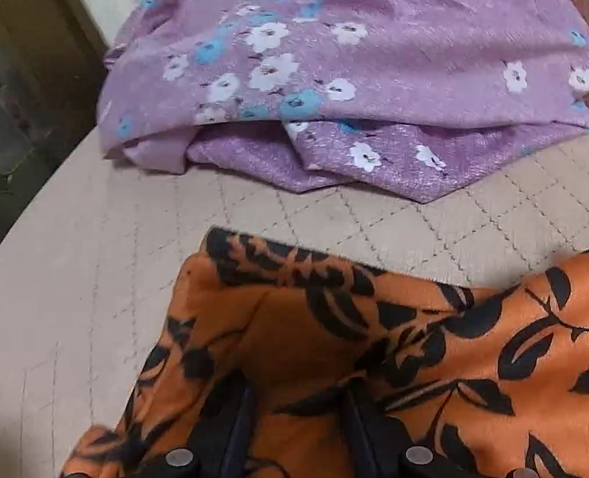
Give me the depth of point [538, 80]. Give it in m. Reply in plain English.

Maybe 0.204 m.

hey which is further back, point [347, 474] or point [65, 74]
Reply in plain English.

Point [65, 74] is the farther one.

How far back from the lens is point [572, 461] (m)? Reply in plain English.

0.063 m or so.

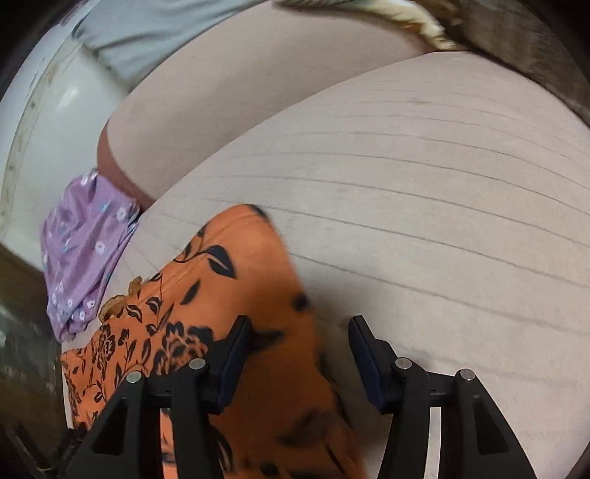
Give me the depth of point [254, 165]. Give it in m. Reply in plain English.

Maybe 0.250 m.

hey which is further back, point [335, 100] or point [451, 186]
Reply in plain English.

Point [335, 100] is the farther one.

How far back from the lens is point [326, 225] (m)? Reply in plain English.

0.169 m or so.

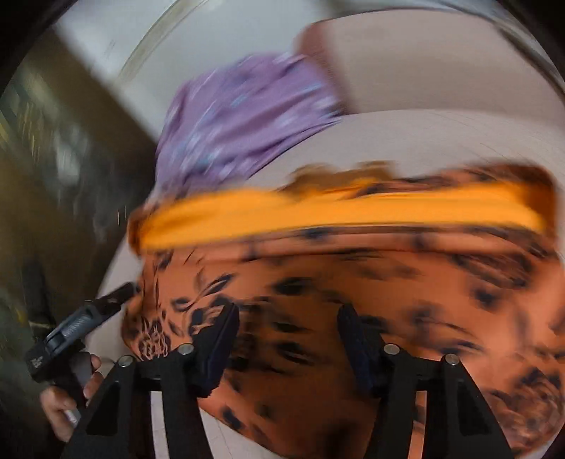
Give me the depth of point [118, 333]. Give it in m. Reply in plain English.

Maybe 0.312 m.

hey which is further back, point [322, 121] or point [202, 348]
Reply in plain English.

Point [322, 121] is the farther one.

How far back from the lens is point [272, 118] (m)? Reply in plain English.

0.336 m or so.

